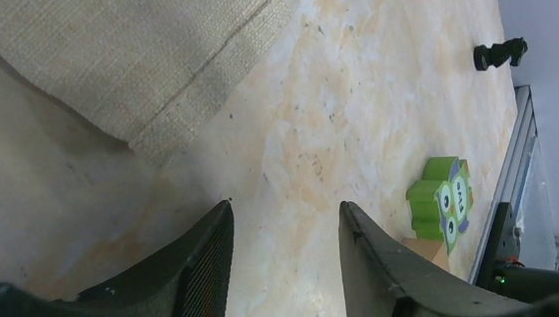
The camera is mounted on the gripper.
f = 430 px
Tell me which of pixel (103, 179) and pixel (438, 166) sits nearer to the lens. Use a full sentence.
In this photo, of pixel (103, 179) and pixel (438, 166), the one closer to the camera is pixel (103, 179).
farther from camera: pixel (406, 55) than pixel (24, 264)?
yes
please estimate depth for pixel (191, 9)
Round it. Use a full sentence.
The depth at pixel (191, 9) is 11 centimeters.
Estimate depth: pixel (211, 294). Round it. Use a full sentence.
Seen from the camera, pixel (211, 294) lies at a depth of 10 centimeters.
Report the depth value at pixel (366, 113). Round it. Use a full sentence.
The camera is separated from pixel (366, 113) by 24 centimeters.
